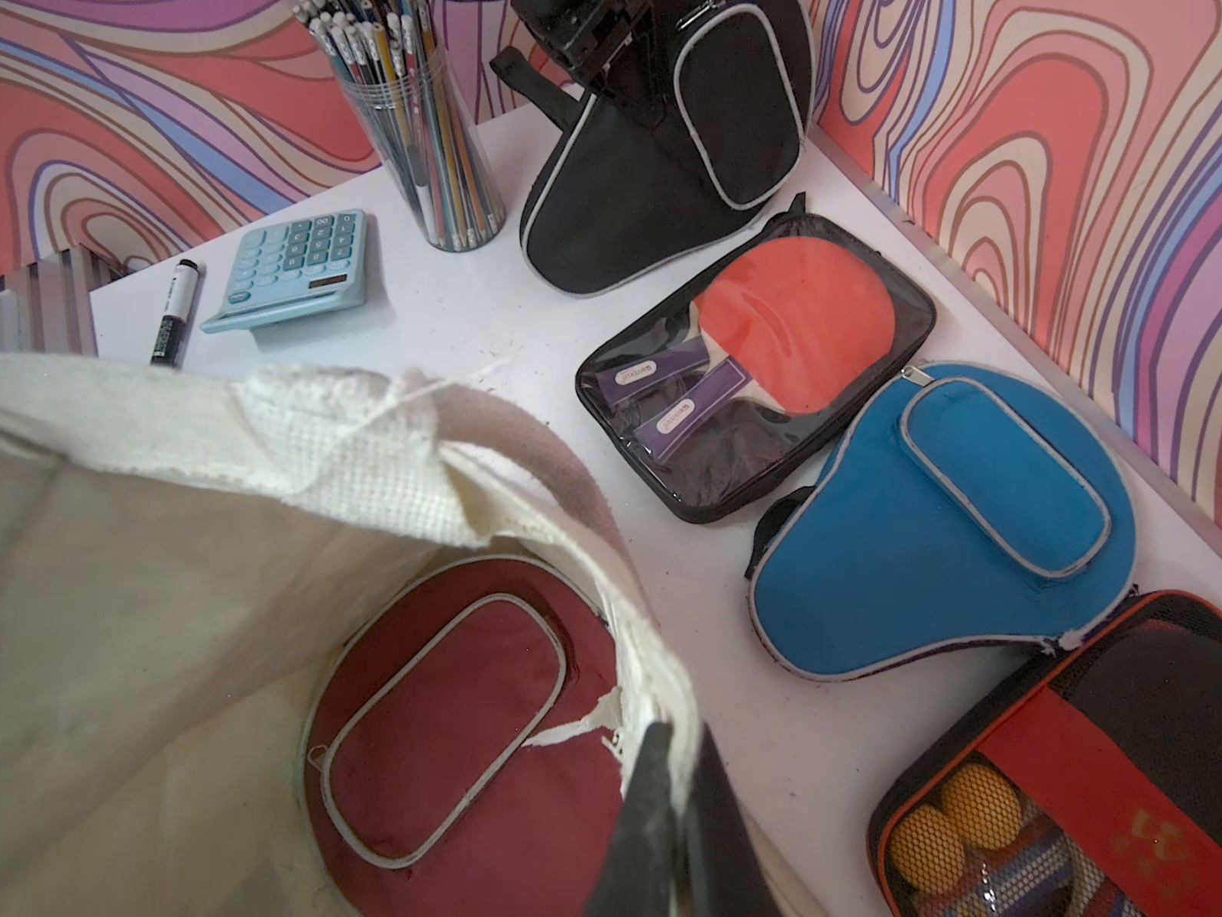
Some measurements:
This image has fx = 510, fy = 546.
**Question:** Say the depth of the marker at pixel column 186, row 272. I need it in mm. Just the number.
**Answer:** 484

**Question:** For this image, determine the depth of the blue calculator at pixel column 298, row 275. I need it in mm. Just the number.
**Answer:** 466

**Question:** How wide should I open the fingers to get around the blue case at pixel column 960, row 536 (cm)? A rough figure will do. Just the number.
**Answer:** 25

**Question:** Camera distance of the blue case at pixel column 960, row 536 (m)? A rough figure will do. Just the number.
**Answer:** 0.36

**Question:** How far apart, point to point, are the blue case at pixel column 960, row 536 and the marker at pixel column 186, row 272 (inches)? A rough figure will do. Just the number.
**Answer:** 28

